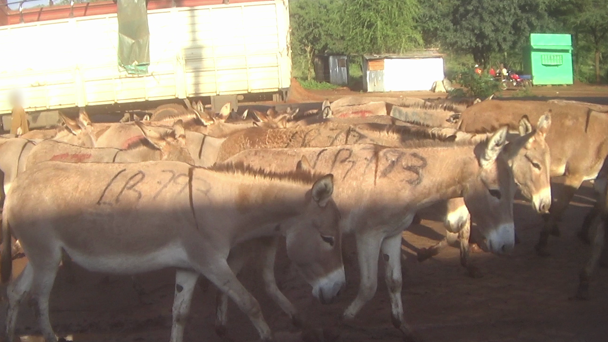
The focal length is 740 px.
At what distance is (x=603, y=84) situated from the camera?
3914cm

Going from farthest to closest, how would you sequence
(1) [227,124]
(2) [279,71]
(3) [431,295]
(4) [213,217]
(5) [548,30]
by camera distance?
(5) [548,30], (2) [279,71], (1) [227,124], (3) [431,295], (4) [213,217]

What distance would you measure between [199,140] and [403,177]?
13.5 feet

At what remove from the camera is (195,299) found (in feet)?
26.1

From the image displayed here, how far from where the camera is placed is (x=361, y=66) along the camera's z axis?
150 feet

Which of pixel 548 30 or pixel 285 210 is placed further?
pixel 548 30

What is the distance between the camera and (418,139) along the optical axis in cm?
707

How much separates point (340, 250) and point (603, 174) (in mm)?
3800

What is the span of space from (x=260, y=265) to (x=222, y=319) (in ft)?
1.88

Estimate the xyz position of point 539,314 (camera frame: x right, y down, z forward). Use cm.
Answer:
(212, 129, 663)

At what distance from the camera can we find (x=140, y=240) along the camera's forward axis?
18.9 feet

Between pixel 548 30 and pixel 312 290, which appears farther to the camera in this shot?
pixel 548 30

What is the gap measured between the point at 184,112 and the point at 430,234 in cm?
879

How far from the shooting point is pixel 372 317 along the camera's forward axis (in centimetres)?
688

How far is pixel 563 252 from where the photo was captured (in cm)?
880

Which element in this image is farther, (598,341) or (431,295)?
(431,295)

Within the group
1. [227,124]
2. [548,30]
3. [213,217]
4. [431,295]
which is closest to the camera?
[213,217]

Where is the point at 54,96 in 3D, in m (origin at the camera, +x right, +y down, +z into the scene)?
(-6.52, -1.94, 19.39)

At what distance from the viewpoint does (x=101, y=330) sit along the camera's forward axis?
7.22 metres

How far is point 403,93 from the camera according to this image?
39776 millimetres

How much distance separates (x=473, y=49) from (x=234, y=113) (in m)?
35.1

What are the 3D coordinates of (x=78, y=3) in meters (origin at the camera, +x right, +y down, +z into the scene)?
(-6.08, -4.52, 20.12)

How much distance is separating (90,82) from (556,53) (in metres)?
29.5
